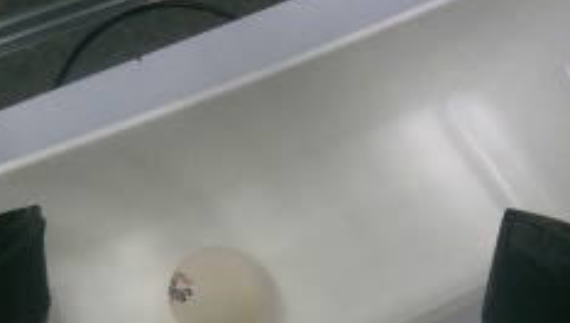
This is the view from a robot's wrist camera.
What's the extra depth of the long white bin seen at (380, 160) beyond the ping-pong ball seen at (221, 292)? 4.1 centimeters
i need the depth for point (18, 238) 7.4 centimeters
Looking at this photo, what's the depth of point (299, 167)? 27.0 centimeters
How far is the ping-pong ball seen at (221, 292) located from the long white bin seen at (380, 160)? 10.5 centimeters
Point (103, 316) is how far from the camera? 22.8 centimeters
Tell me the depth offset from point (15, 309) to point (549, 55). 18.1 centimeters
Give the depth of point (289, 3) relative to the camera. 32.4 centimeters
